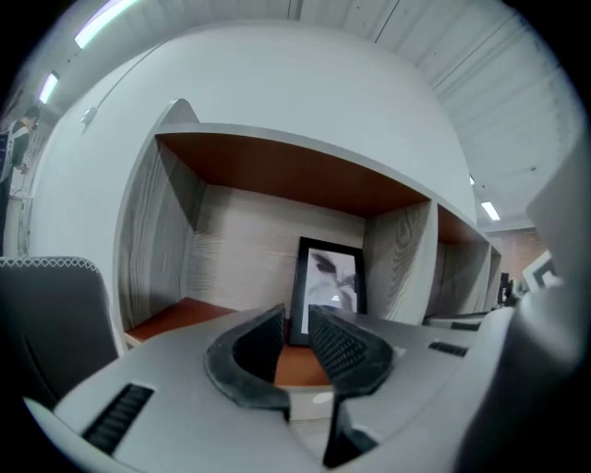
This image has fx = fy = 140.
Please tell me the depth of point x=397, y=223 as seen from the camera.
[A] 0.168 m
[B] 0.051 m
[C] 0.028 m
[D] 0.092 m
A
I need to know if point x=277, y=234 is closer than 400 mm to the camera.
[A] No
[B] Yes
B
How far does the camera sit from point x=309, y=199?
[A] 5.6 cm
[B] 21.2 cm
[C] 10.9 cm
B
